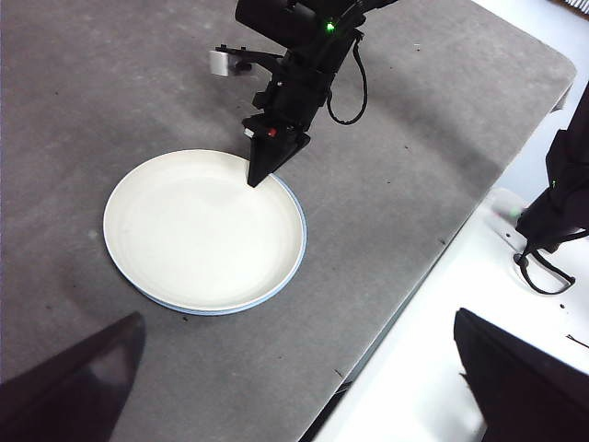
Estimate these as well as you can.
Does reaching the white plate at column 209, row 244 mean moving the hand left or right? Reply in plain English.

Hmm, left.

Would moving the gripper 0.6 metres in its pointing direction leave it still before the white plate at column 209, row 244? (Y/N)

N

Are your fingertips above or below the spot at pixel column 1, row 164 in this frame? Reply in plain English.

In the frame, the fingertips are below the spot at pixel column 1, row 164.

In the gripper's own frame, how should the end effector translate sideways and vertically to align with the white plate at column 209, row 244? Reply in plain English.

Shift 0.102 metres left and 0.112 metres down.

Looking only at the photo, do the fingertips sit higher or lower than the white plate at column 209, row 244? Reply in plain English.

In the photo, the fingertips appear lower than the white plate at column 209, row 244.

